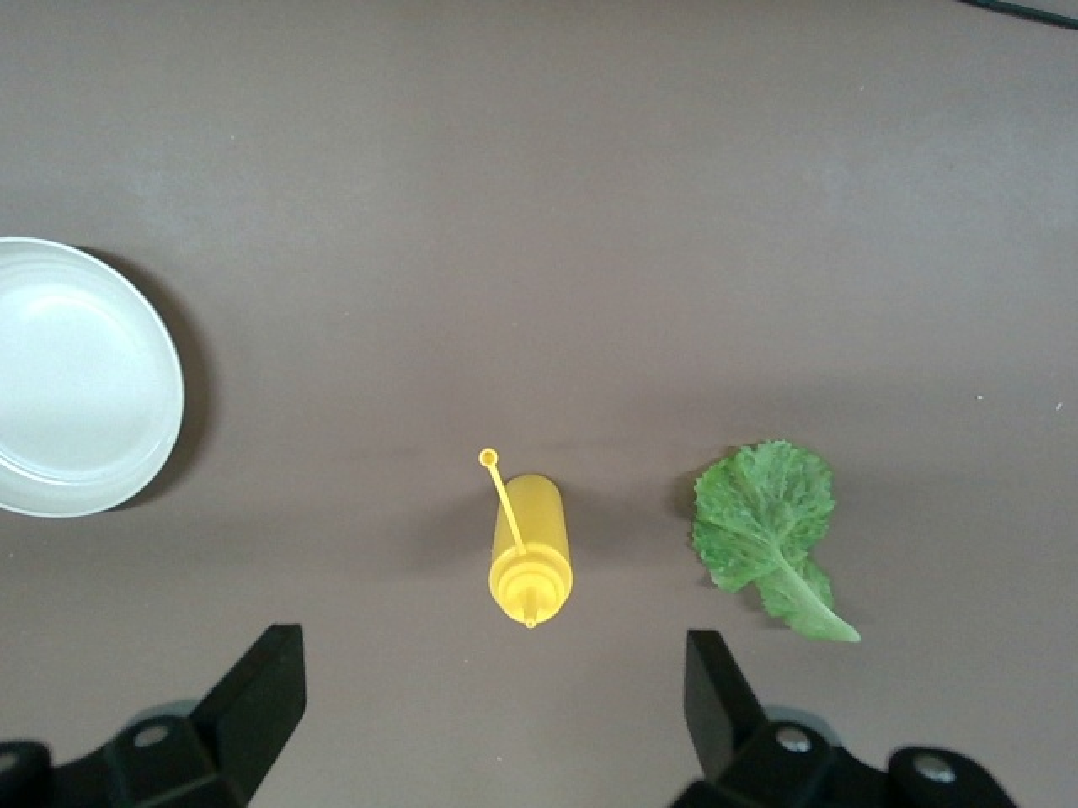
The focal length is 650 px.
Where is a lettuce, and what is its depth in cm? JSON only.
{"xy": [765, 504], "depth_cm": 49.2}
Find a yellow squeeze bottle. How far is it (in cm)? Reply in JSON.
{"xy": [529, 556], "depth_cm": 36.6}
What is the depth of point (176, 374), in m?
0.459
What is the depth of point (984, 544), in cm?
52.4
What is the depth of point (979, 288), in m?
0.482
